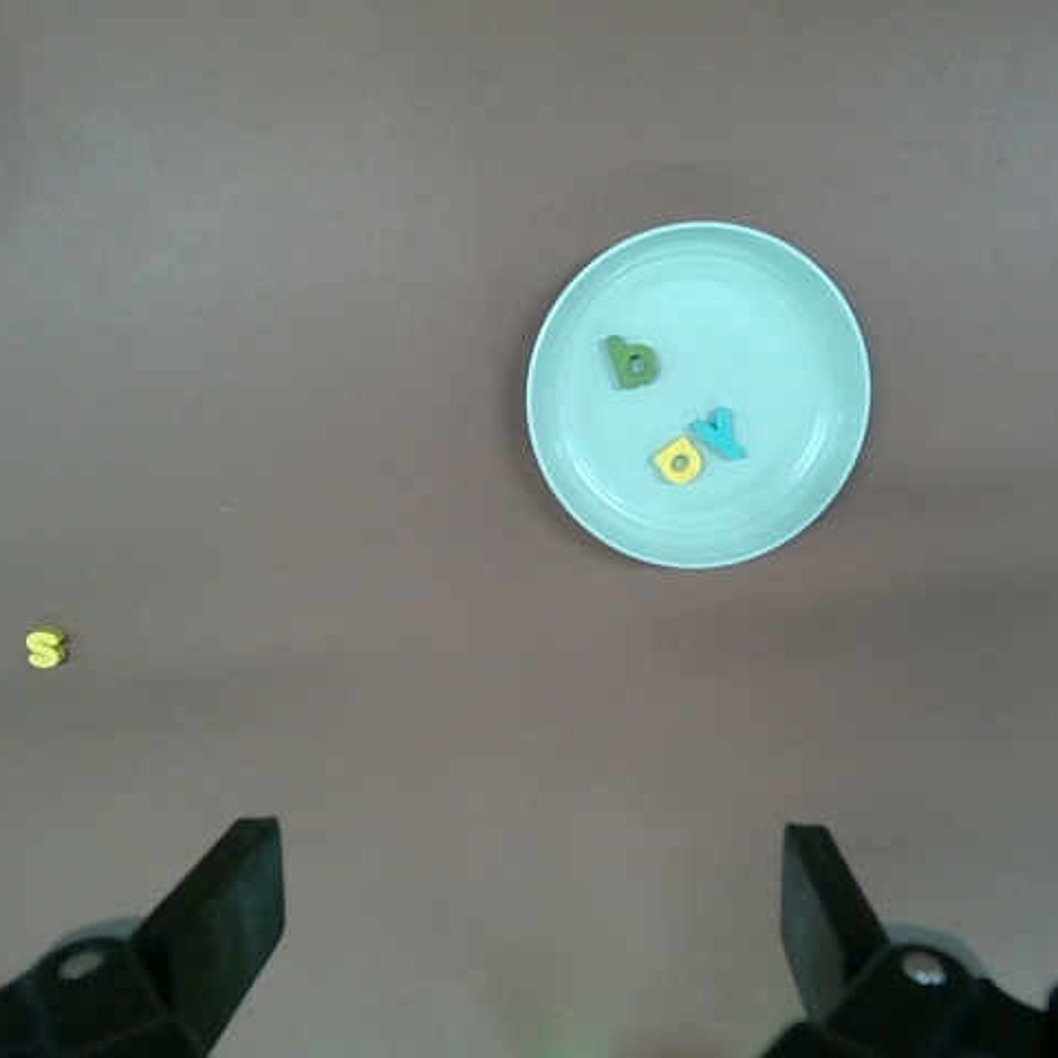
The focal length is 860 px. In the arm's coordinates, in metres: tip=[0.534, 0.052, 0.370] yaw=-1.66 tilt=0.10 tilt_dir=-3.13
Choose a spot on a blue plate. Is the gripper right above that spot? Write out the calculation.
Blue plate: at (750, 329)
Spot straight below the gripper: (565, 505)
Gap right in the picture ≈ 0.110 m
Gap up in the picture ≈ 0.100 m
Picture right, in the arm's axes = (cos(yaw), sin(yaw)) = (cos(-1.66), sin(-1.66)) = (-0.089, -0.996)
Picture up, in the arm's axes = (-sin(yaw), cos(yaw)) = (0.996, -0.089)
Move = gap right × picture right + gap up × picture up = 0.110 × (-0.089, -0.996) + 0.100 × (0.996, -0.089) = (0.090, -0.118) m
Goal = tip + move = (0.534, 0.052) + (0.090, -0.118) = (0.624, -0.066) m
Distance to move = √(0.090² + (-0.118)²) = 0.148 m
Lined up (within 0.02 m)? 0.148 ≥ 0.02, so no
